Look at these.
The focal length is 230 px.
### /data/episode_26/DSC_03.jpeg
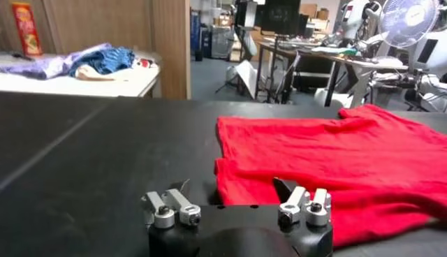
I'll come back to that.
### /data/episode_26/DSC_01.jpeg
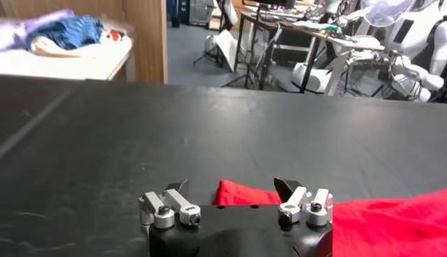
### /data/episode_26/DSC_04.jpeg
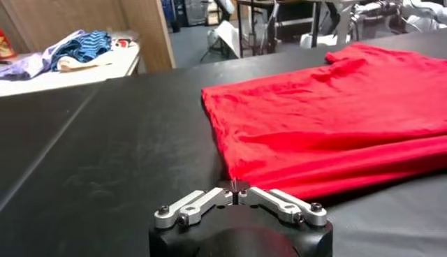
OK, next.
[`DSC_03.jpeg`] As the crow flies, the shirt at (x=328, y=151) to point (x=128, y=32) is 124 cm.
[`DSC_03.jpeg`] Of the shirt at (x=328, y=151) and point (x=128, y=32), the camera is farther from point (x=128, y=32).
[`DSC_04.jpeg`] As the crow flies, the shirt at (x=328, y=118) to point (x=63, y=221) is 35 cm.
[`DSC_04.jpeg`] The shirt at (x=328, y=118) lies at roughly 33 cm from the camera.
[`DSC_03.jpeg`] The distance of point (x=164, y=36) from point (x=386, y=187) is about 110 cm.
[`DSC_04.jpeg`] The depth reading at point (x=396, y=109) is 34 cm.
